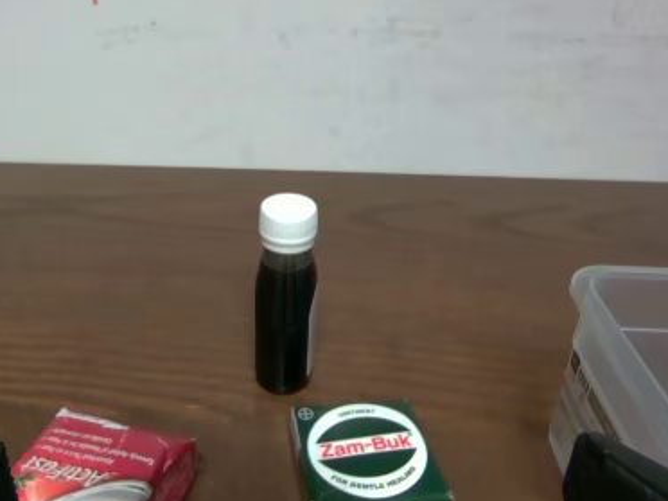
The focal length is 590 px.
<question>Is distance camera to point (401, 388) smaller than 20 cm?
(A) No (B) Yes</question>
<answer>A</answer>
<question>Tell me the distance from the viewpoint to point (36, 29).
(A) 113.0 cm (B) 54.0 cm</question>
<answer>B</answer>
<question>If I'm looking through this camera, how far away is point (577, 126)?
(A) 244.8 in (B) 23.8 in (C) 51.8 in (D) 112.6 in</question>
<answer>B</answer>
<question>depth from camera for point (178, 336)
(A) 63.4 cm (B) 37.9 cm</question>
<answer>B</answer>
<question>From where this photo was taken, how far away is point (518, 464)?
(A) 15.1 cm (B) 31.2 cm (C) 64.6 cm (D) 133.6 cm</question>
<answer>B</answer>
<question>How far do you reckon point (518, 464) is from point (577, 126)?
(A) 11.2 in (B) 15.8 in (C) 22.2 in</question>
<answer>B</answer>
